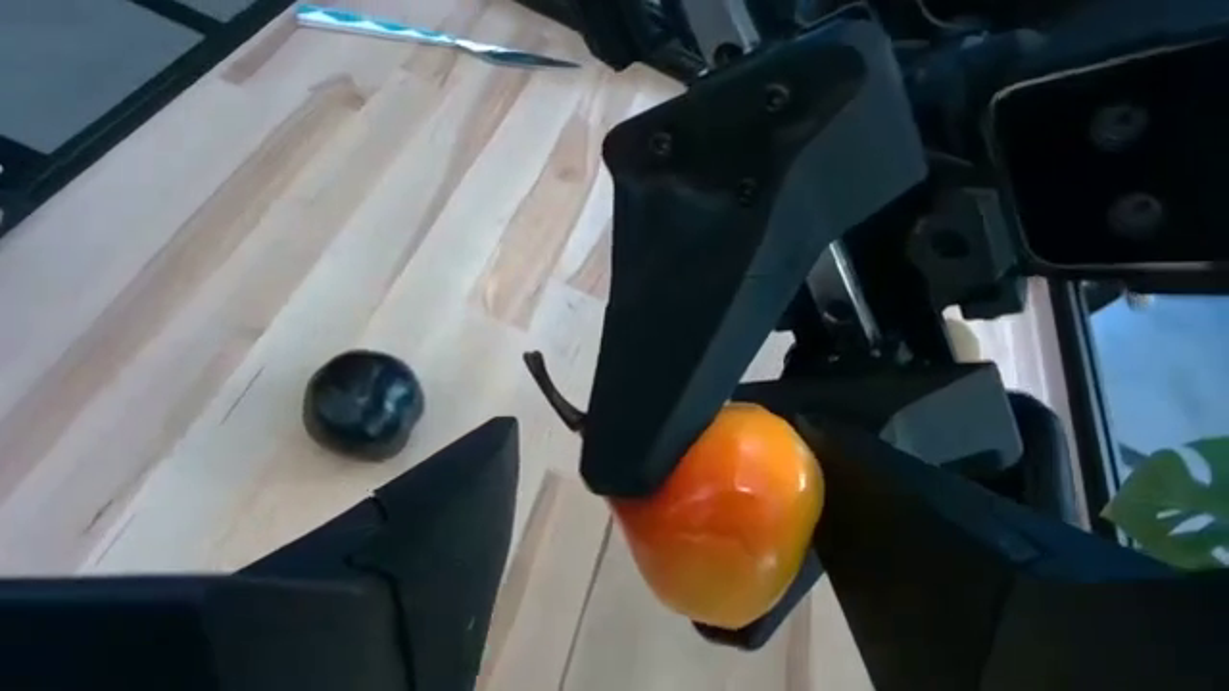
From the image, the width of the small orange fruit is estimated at 3 cm.
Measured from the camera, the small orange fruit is 8 cm away.
